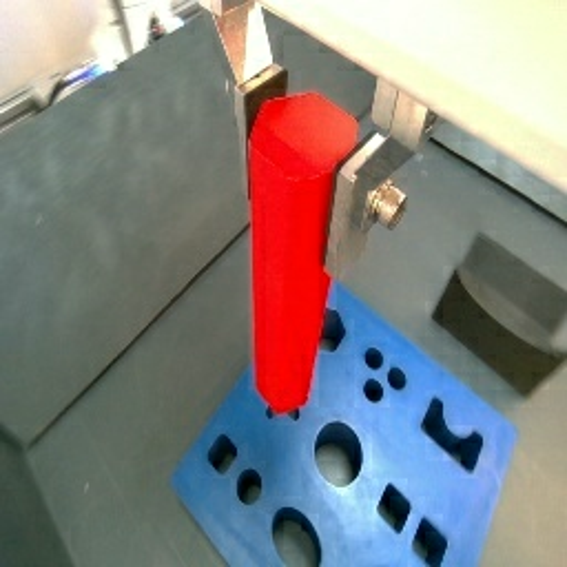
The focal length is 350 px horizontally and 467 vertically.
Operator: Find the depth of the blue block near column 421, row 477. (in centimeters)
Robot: Looks like 30.4 centimeters.
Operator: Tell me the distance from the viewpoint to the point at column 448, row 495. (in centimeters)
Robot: Its depth is about 29.7 centimeters.
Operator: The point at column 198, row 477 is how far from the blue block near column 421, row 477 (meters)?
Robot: It's about 0.198 meters.
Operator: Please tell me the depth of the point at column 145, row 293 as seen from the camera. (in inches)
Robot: Roughly 16.7 inches.
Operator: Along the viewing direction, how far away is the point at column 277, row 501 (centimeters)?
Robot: I'd say 29.8 centimeters.
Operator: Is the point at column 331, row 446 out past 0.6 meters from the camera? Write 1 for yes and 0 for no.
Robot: 0
